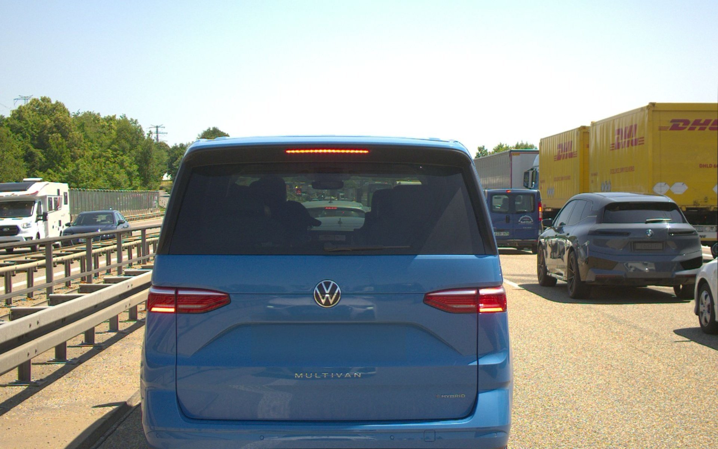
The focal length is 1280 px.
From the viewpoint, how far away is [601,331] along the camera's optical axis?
607 inches

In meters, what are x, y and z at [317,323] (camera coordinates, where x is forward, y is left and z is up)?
(6.06, 0.19, -0.48)

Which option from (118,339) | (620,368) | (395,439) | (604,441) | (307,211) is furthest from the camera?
(118,339)

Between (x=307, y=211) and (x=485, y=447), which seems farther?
(x=307, y=211)

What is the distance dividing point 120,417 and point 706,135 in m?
26.4

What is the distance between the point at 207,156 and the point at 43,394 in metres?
4.45

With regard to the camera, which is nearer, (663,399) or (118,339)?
(663,399)

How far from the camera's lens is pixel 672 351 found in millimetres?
13323

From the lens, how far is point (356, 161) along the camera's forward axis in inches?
240

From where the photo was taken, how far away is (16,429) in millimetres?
8279

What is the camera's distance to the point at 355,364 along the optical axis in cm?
608

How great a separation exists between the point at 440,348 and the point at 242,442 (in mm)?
1033

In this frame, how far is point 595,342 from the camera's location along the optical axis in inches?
553

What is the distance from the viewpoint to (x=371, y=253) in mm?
6630

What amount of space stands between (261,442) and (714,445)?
356cm

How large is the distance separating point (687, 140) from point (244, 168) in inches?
1106

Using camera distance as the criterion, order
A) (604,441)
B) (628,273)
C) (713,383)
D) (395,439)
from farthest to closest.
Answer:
(628,273) > (713,383) > (604,441) > (395,439)

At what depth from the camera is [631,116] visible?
3592cm

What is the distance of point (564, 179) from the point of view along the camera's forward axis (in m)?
46.2

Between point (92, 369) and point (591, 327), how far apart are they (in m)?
7.09

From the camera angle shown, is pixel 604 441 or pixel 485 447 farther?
pixel 604 441

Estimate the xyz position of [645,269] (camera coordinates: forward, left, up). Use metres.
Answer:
(19.42, -4.37, -0.75)

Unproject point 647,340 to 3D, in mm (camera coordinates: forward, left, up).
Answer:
(14403, -3269, -1344)
